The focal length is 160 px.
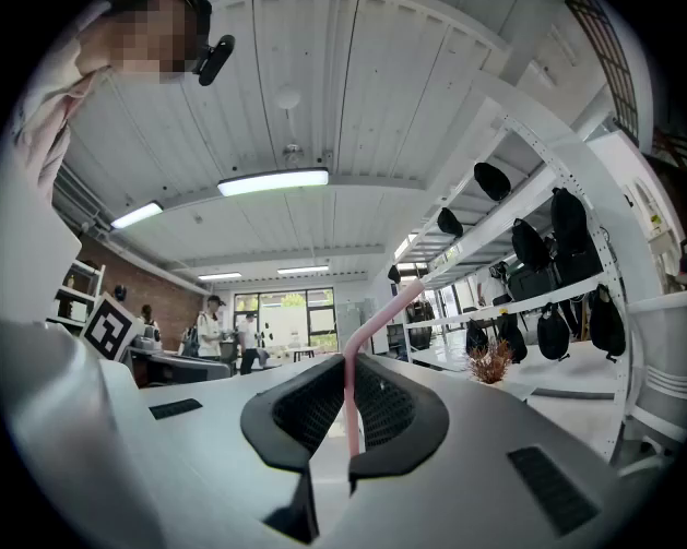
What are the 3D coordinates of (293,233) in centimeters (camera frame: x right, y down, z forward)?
(-95.1, -78.6, 301.0)

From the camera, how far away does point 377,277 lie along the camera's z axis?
5.491 metres

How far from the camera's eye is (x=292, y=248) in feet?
11.594

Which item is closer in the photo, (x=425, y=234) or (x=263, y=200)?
(x=425, y=234)

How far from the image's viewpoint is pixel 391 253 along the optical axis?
3.620m

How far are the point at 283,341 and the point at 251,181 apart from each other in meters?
4.465

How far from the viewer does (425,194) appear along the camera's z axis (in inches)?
82.02

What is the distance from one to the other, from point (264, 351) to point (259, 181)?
336.9cm

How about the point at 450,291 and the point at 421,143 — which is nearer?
the point at 421,143

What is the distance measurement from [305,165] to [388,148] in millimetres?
987

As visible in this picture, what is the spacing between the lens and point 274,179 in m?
1.458

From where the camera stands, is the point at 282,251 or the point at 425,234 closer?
the point at 425,234

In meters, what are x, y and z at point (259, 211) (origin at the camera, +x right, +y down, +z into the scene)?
(-1.317, -0.991, 2.340)

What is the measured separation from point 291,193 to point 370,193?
3.728 ft

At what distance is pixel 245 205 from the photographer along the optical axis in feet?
7.125

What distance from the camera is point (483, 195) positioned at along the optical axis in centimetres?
98.4

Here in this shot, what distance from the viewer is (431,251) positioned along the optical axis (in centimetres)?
192.1
